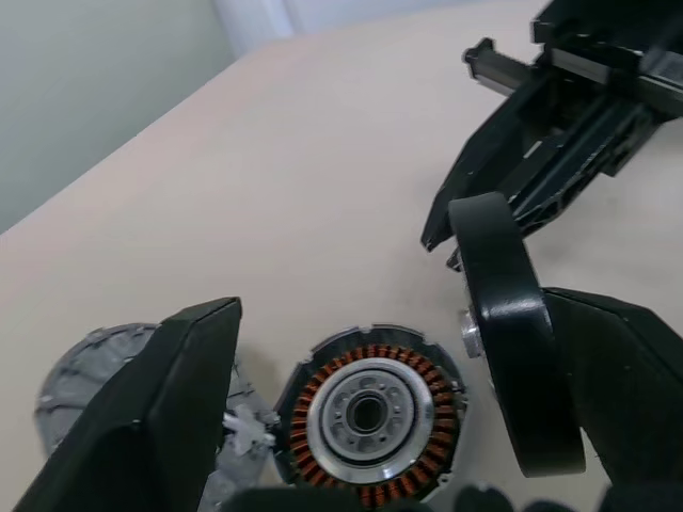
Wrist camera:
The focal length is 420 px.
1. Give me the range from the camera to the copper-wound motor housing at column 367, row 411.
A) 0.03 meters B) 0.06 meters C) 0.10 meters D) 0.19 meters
D
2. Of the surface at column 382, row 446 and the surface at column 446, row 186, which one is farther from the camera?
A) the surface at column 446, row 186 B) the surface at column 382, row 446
B
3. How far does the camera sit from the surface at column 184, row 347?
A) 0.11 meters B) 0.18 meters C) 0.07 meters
C
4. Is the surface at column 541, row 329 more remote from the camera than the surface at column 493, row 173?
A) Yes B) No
B
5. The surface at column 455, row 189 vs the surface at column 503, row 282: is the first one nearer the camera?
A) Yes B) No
B
